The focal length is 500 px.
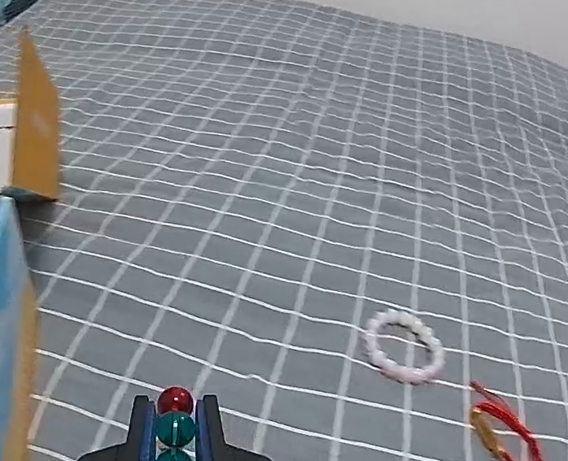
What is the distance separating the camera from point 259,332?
379 millimetres

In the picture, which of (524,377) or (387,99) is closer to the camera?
(524,377)

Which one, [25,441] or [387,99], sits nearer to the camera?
[25,441]

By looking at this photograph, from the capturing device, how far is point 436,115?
79.3cm

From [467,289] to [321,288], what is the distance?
5.97 inches

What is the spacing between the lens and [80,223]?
0.46 metres

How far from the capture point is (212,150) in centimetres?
61.5

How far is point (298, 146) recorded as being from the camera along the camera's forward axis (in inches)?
25.49

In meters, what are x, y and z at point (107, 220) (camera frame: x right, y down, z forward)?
(-0.171, -0.011, 0.470)

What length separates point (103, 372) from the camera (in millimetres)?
323

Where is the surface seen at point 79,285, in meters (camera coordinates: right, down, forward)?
(-0.166, 0.044, 0.384)

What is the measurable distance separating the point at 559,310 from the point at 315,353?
0.28m

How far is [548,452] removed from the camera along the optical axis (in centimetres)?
31.8

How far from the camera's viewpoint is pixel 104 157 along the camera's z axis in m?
0.57

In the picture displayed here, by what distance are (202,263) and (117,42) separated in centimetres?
67.1

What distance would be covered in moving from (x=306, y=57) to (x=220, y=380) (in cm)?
71.1

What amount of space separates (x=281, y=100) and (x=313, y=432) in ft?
1.85

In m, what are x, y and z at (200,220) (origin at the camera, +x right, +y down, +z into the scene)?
(-0.081, -0.010, 0.487)

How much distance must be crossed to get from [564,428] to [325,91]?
2.054 feet

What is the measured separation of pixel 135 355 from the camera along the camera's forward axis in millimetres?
338

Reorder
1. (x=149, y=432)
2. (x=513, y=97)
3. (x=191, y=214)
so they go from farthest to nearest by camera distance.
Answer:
(x=513, y=97) → (x=191, y=214) → (x=149, y=432)

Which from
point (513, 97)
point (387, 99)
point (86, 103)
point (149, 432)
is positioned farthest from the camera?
point (513, 97)

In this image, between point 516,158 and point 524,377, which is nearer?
point 524,377
